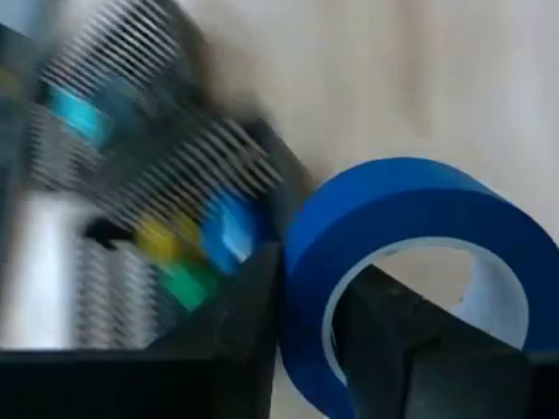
[INFO] sideways offset of the blue tape at pixel (424,275) from fingertips: Right: 0.060 m
[INFO] jaw tips to the blue tape at pixel (424,275) forward along the gripper's pointing direction: 0.064 m
[INFO] Own-frame vertical end effector shift toward the blue tape at pixel (424,275): Down
